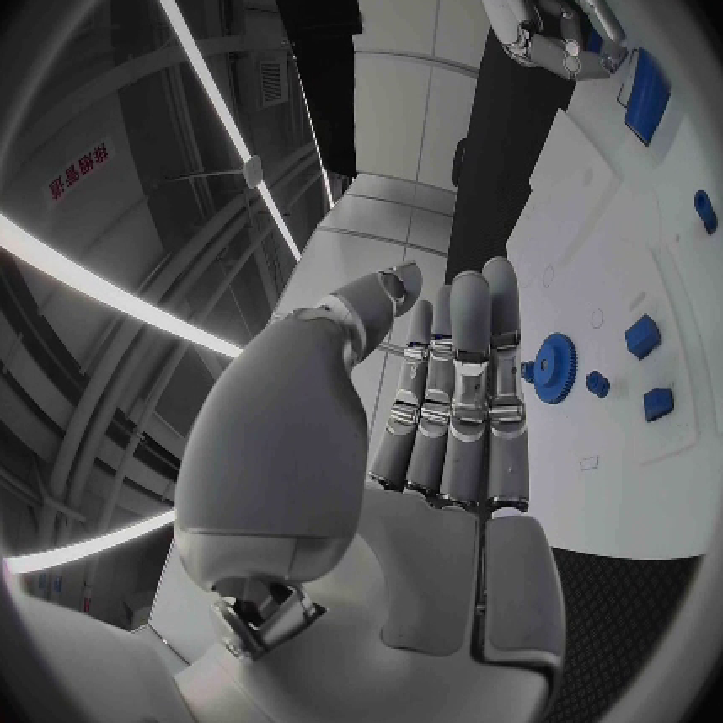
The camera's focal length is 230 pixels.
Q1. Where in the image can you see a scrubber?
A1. I can't answer that: there isn't a scrubber in the photo.

Q2. Point to a gear.
A2. column 553, row 361

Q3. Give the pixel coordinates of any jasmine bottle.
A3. I can't spot any jasmine bottle.

Q4. Distance from camera to the surface at column 326, row 262: does it exceed 10 feet? Return a boolean.
A4. False

